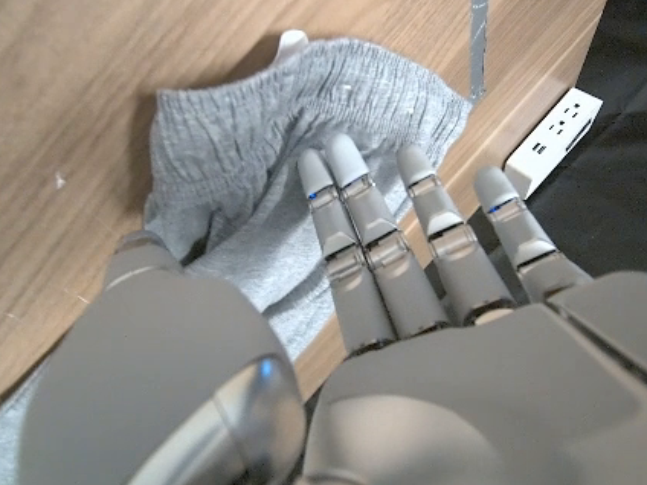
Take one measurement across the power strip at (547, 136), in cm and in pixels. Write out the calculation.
True size ~ 6.2 cm
Edge pixels: (537, 127), (567, 153)
Size in pixels = sqrt((567 - 537)**2 + (153 - 127)**2) = 40 px
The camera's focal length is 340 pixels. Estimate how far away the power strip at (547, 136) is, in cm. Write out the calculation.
Distance from the camera = focal length * true size / size in pixels = 340 * 6.2 / 40 = 52.7 cm
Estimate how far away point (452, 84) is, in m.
0.287
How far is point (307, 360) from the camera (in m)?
0.459
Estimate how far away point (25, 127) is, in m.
0.119
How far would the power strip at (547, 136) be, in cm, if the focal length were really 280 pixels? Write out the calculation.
Distance from the camera = focal length * true size / size in pixels = 280 * 6.2 / 40 = 43.4 cm
